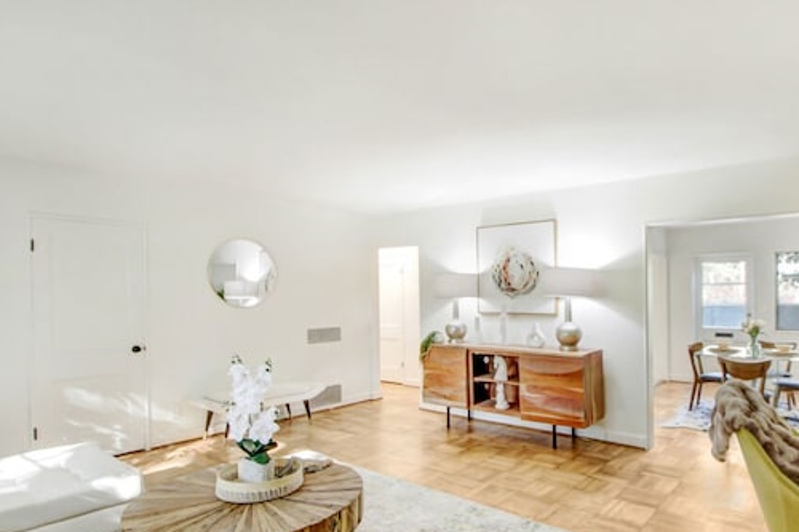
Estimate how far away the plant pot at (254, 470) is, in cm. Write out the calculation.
Edges: (236, 470), (275, 471)
Actual size ≈ 17.7 cm
Apparent size = sqrt((275 - 236)^2 + (471 - 470)^2) = 39 px
Focal length ≈ 510 px
Distance from the camera = focal length * actual size / apparent size = 510 * 17.7 / 39 = 231.5 cm
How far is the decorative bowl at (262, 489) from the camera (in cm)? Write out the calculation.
Edges: (215, 482), (304, 479)
Actual size ≈ 40.3 cm
Apparent size = sqrt((304 - 215)^2 + (482 - 479)^2) = 89 px
Distance from the camera = focal length * actual size / apparent size = 510 * 40.3 / 89 = 230.9 cm
